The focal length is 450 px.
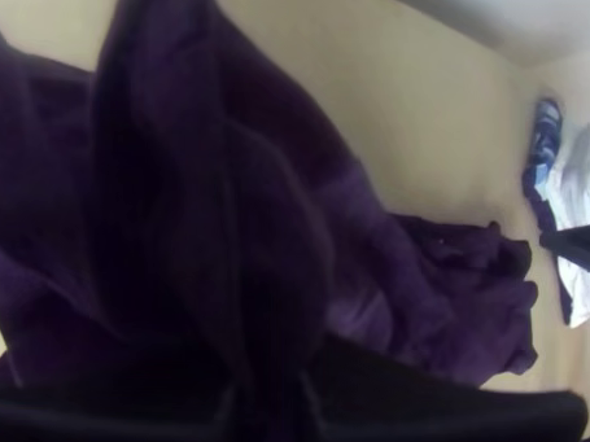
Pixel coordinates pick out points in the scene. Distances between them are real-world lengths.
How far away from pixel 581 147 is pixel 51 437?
28.24 inches

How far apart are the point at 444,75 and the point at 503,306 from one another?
266 millimetres

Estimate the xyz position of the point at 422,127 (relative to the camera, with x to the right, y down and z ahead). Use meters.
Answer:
(0.130, -0.094, 0.436)

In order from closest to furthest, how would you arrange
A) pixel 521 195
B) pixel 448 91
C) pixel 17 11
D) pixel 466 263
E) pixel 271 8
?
pixel 17 11, pixel 271 8, pixel 466 263, pixel 448 91, pixel 521 195

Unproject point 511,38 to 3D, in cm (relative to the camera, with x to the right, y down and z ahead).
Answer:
(51.1, -41.9, 89.4)

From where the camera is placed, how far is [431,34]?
47.5 centimetres

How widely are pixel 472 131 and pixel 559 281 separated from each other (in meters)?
0.363

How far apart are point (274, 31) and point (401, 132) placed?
0.158m

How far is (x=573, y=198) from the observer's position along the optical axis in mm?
553

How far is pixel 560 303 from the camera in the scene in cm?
67.6

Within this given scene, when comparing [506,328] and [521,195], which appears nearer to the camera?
[506,328]

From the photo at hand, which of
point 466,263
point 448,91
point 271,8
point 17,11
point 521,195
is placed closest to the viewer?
point 17,11

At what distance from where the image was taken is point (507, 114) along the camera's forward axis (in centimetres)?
58.6

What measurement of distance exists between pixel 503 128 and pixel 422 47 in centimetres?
19.6

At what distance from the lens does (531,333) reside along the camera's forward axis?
1.535ft

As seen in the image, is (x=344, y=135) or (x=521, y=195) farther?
(x=521, y=195)

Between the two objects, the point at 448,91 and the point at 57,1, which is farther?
the point at 448,91

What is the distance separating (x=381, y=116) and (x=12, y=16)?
0.312m

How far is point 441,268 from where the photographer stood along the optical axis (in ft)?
1.316

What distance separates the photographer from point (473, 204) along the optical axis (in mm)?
489

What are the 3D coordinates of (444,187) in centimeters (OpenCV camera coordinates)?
(15.7, -3.5, 45.1)

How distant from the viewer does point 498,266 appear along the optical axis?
17.68 inches

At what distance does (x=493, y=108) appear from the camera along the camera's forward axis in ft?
1.824
